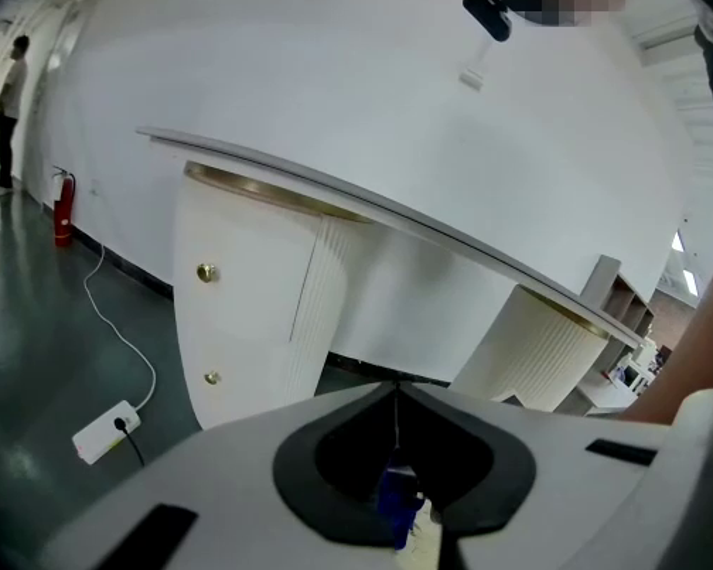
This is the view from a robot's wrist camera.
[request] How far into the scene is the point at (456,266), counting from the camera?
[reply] ~756 mm
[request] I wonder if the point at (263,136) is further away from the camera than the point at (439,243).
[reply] yes
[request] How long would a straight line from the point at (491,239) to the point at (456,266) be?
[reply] ~177 mm
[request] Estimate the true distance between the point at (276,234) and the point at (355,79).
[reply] ~696 mm
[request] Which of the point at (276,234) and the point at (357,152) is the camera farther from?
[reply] the point at (357,152)
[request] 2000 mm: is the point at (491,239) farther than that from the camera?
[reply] no
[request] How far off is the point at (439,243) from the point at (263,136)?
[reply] ~778 mm
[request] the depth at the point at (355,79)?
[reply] ~558 mm
